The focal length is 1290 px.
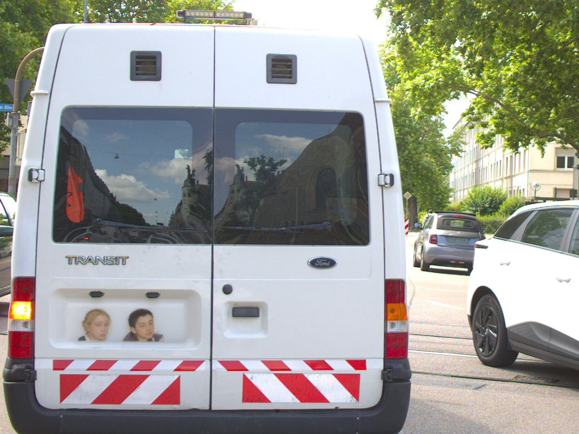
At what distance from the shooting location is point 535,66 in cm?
5560

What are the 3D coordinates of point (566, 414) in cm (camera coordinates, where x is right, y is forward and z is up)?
(196, 908, -139)

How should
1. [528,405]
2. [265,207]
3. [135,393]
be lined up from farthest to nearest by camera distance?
1. [528,405]
2. [265,207]
3. [135,393]

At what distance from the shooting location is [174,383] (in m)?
5.84

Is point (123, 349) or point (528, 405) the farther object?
point (528, 405)

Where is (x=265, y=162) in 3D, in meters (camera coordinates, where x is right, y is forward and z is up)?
(-0.16, 8.49, 0.35)

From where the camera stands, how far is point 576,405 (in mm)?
9591

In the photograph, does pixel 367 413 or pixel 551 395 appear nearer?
pixel 367 413

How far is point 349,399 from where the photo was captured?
5989 millimetres

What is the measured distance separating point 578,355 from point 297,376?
447cm

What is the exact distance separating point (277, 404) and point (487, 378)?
5.26m

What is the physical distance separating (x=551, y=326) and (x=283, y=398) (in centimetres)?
487

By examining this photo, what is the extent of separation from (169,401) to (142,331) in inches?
13.6

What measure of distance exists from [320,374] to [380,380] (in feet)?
0.93

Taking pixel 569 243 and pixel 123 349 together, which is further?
pixel 569 243

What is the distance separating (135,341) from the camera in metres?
5.86

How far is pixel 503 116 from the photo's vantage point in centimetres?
6498

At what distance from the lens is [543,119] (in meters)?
56.7

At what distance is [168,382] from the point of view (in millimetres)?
5881

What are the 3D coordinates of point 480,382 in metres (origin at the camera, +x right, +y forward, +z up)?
(1.56, 10.56, -1.35)

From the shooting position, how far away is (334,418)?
5945mm

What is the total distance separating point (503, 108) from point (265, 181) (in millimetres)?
57896

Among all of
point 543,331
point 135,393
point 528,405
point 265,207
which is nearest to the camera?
point 135,393
